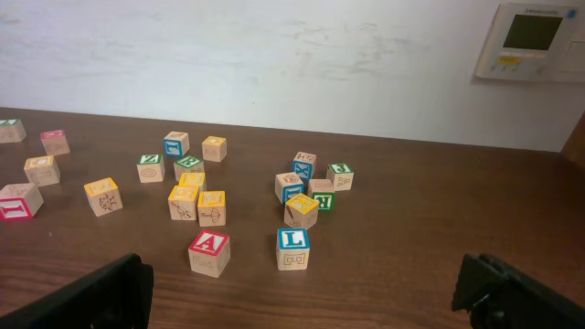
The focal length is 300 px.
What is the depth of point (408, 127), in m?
0.631
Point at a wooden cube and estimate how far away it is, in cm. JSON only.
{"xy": [210, 246], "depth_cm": 28.6}
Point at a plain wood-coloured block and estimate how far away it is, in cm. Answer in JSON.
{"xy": [41, 168], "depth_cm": 39.3}
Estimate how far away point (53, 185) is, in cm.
40.1
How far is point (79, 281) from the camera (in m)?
0.067
